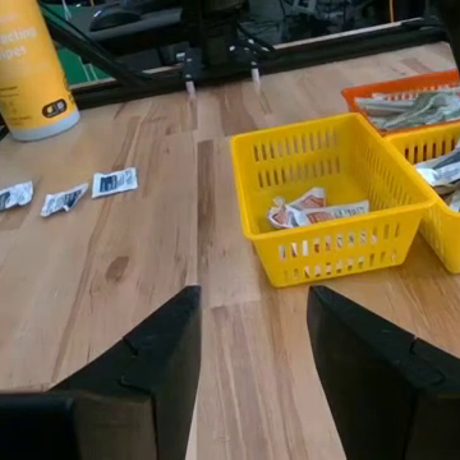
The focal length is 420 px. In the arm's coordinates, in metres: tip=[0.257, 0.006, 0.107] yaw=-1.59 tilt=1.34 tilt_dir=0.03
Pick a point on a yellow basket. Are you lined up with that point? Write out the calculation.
Yellow basket: at (341, 206)
Spot straight below the gripper: below the picture
Gap right in the picture ≈ 0.068 m
Gap up in the picture ≈ 0.207 m
Picture right, in the arm's axes = (cos(yaw), sin(yaw)) = (cos(-1.59), sin(-1.59)) = (-0.019, -1.000)
Picture up, in the arm's axes = (-sin(yaw), cos(yaw)) = (1.000, -0.019)
Move = gap right × picture right + gap up × picture up = 0.068 × (-0.019, -1.000) + 0.207 × (1.000, -0.019) = (0.206, -0.072) m
New position = tip + move = (0.257, 0.006) + (0.206, -0.072) = (0.463, -0.066) m
Distance to move = √(0.206² + (-0.072)²) = 0.218 m
Lined up (within 0.02 m)? 0.218 ≥ 0.02, so no
